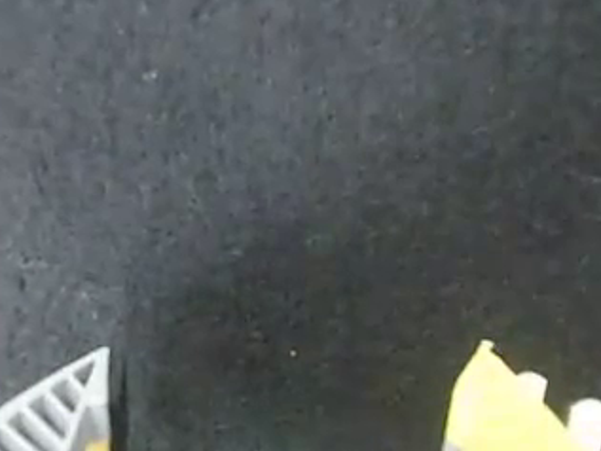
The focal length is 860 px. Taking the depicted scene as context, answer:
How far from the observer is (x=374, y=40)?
130 mm

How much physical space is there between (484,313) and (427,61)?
0.039 m

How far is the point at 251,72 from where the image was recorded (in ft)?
0.423

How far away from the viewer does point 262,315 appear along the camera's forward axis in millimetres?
135

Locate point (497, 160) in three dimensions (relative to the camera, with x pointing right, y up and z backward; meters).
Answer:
(0.029, 0.010, -0.135)

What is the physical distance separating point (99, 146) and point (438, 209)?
5.2 centimetres

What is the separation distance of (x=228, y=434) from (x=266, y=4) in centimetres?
6.7

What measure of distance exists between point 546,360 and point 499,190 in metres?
0.028

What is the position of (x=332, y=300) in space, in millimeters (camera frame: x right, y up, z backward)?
(5, -12, -136)

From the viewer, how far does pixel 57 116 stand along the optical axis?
12.7 cm

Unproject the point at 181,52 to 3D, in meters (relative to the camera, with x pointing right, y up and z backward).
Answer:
(-0.018, 0.026, -0.127)

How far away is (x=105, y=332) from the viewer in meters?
0.133

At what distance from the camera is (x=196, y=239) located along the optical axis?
0.132 metres

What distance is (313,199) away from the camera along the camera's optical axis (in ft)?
0.436

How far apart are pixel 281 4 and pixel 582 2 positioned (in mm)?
43

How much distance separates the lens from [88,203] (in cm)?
12.9

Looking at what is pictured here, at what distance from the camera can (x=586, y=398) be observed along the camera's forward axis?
14.2 centimetres
